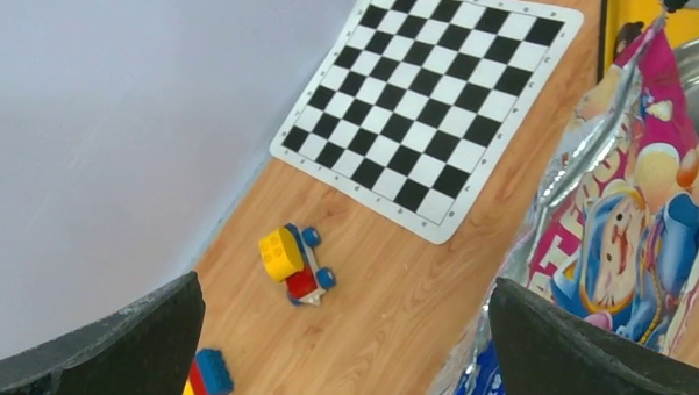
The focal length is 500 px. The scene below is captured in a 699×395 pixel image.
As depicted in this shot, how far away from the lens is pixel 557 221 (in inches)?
10.29

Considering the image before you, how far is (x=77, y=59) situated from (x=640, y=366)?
0.62 meters

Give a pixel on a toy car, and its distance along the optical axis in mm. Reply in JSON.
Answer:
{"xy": [295, 266], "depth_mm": 596}

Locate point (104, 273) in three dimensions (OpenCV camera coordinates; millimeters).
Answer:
(-344, 107, 698)

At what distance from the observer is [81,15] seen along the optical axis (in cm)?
54.4

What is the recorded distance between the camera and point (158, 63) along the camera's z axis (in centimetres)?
62.3

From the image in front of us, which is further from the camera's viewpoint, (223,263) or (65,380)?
(223,263)

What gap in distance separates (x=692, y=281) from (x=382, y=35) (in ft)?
1.77

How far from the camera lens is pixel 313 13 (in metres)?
0.74

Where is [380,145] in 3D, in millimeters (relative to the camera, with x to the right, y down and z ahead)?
(43, -69, 689)

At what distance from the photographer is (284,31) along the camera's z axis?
72.2 centimetres

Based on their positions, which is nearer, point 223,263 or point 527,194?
point 527,194

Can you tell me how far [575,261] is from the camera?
10.95 inches

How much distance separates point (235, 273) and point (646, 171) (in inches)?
22.00

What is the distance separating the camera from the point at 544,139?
584mm

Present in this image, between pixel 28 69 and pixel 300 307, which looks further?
pixel 300 307

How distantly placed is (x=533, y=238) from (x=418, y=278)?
1.176 feet

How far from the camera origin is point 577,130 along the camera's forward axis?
27.3 cm
